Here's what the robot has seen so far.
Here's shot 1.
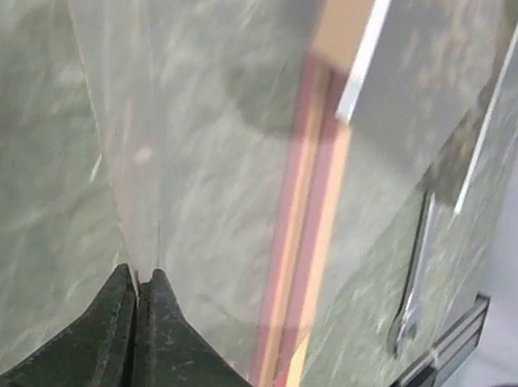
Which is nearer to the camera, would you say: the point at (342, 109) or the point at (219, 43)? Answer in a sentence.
Between the point at (342, 109) and the point at (219, 43), the one closer to the camera is the point at (219, 43).
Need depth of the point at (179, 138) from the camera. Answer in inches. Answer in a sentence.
The depth of the point at (179, 138) is 9.0 inches.
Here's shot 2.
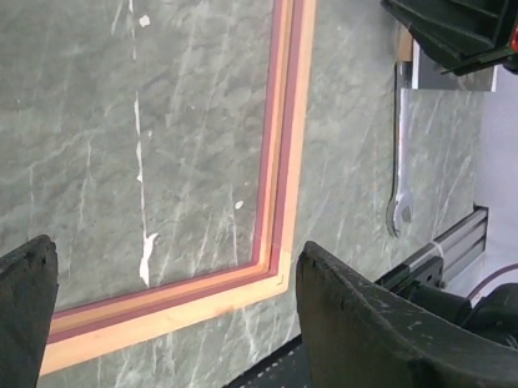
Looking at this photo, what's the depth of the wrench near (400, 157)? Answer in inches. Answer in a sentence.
The camera is separated from the wrench near (400, 157) by 22.3 inches.
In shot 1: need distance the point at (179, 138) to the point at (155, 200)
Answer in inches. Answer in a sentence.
The segment joining the point at (179, 138) and the point at (155, 200) has a length of 1.0 inches.
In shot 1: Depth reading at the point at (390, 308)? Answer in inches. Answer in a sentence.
Judging by eye, the point at (390, 308) is 19.7 inches from the camera.
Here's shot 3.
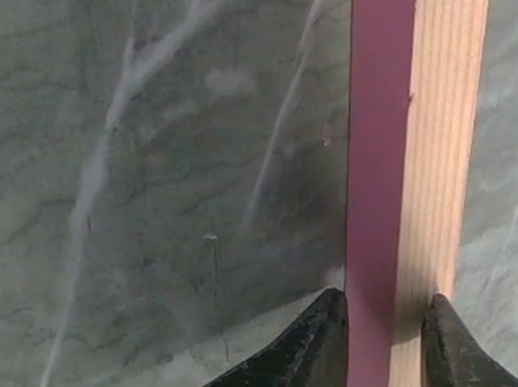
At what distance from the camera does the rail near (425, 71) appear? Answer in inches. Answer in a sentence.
Seen from the camera, the rail near (425, 71) lies at a depth of 4.9 inches.
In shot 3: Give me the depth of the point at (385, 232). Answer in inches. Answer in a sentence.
The camera is separated from the point at (385, 232) by 5.5 inches.
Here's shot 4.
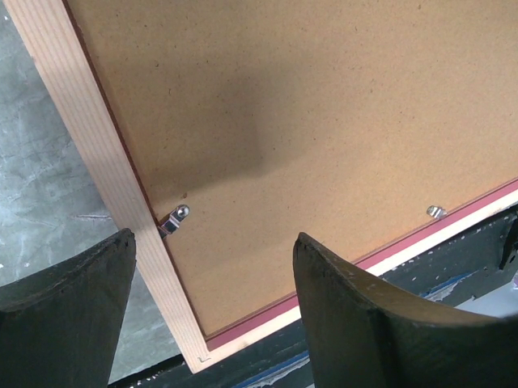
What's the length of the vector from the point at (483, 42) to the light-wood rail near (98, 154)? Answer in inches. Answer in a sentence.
The direct distance between the point at (483, 42) and the light-wood rail near (98, 154) works out to 8.6 inches.
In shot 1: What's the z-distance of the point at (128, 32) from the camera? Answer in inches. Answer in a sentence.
The distance between the lens and the point at (128, 32) is 7.7 inches.
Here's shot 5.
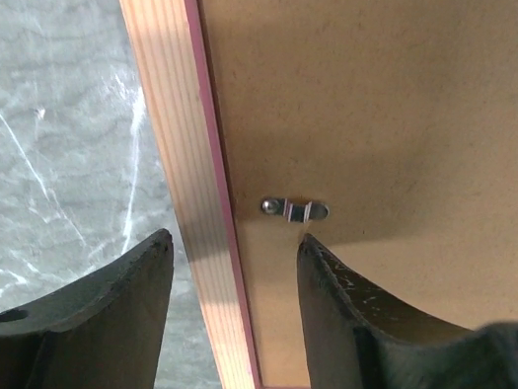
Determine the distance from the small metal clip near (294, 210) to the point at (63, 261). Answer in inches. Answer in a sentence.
The direct distance between the small metal clip near (294, 210) and the point at (63, 261) works out to 4.2 inches.
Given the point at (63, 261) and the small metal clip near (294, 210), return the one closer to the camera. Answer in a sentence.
Out of the point at (63, 261) and the small metal clip near (294, 210), closest to the camera is the small metal clip near (294, 210).
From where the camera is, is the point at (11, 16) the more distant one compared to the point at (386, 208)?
no
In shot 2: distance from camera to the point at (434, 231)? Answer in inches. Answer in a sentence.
Judging by eye, the point at (434, 231) is 27.3 inches from the camera.
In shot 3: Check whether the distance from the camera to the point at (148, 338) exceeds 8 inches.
no
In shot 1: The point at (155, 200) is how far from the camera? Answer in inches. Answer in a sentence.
The camera sees the point at (155, 200) at a depth of 8.9 inches.
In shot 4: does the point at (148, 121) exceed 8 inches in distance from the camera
no
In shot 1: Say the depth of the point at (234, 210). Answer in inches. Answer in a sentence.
The distance between the lens and the point at (234, 210) is 10.8 inches.
